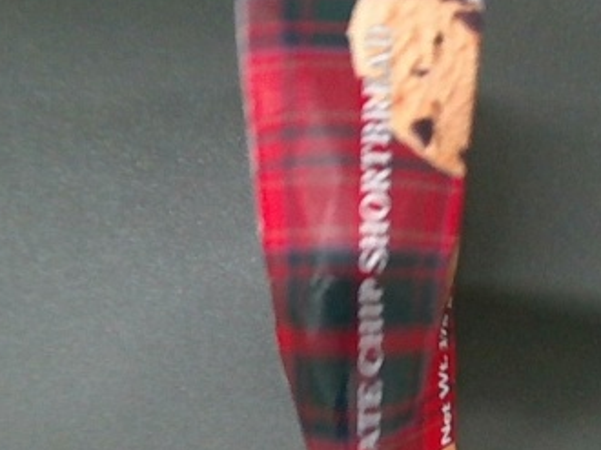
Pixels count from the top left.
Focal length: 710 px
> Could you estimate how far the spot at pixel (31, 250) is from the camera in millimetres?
Around 215 millimeters.
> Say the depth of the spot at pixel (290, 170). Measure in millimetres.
Around 110 millimeters.
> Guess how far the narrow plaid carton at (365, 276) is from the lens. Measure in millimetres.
Around 108 millimeters.
